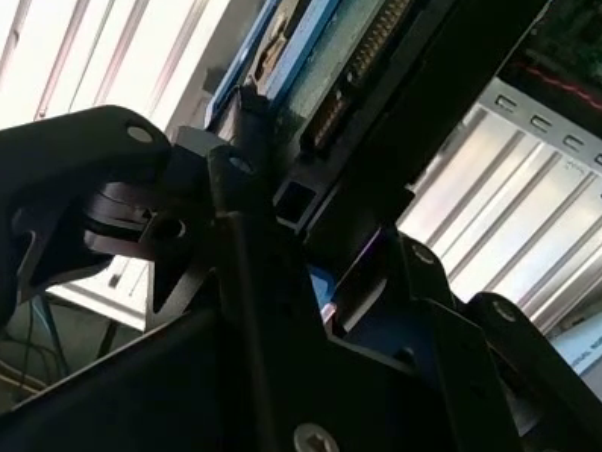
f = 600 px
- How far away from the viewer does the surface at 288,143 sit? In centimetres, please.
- approximately 13.4 centimetres
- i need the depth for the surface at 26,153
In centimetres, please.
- approximately 8.9 centimetres
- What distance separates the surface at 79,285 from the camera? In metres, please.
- approximately 0.589 metres
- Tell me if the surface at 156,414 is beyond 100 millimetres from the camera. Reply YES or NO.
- NO
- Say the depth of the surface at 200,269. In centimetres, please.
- approximately 9.9 centimetres
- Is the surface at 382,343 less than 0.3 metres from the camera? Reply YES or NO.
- YES
